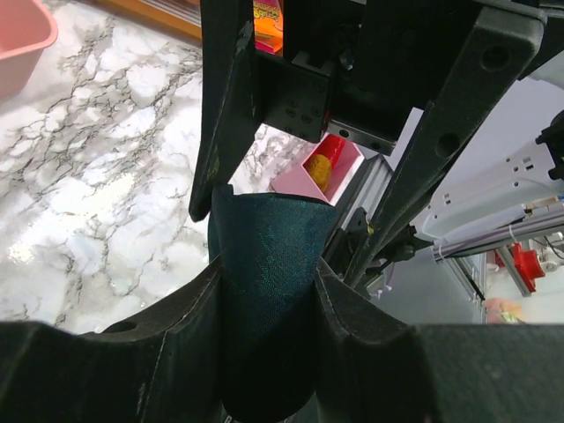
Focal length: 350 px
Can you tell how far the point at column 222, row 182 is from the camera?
0.185 metres
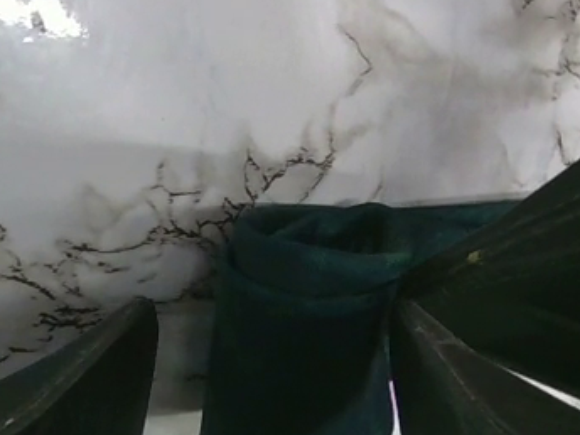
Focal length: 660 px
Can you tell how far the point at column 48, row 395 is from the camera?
0.090 metres
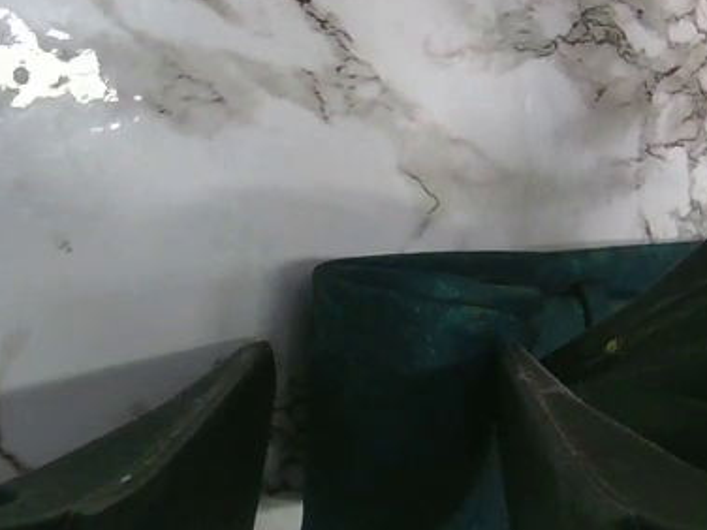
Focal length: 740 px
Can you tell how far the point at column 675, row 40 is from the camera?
0.262 metres
